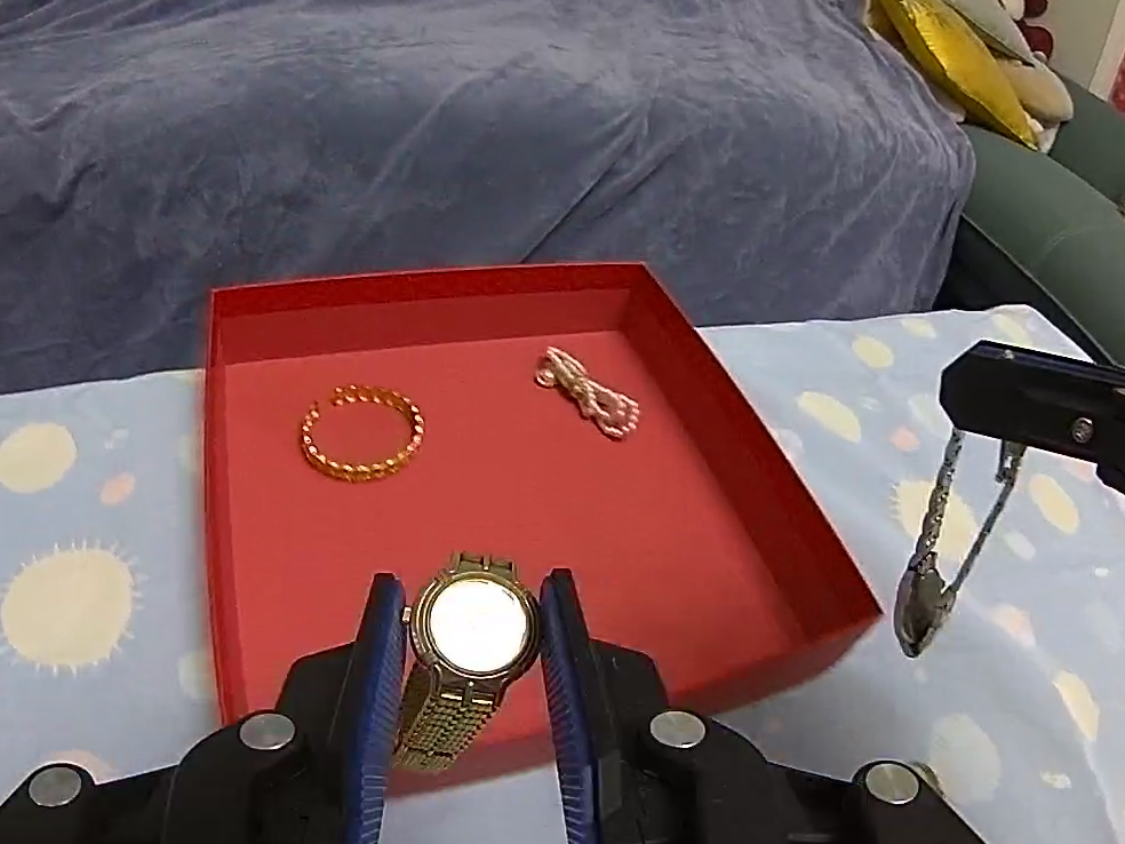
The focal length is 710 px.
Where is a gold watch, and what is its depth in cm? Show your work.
Pixel: (471, 621)
Endpoints: (412, 659), (528, 669)
Apparent size = sqrt((528 - 412)^2 + (669 - 659)^2) = 116 px
True size ≈ 1.9 cm
Depth = focal length * true size / apparent size = 710 * 1.9 / 116 = 11.6 cm
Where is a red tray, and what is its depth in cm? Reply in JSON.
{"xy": [705, 559], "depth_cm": 31.0}
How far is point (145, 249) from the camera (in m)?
0.715
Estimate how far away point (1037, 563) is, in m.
0.332
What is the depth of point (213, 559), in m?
0.228
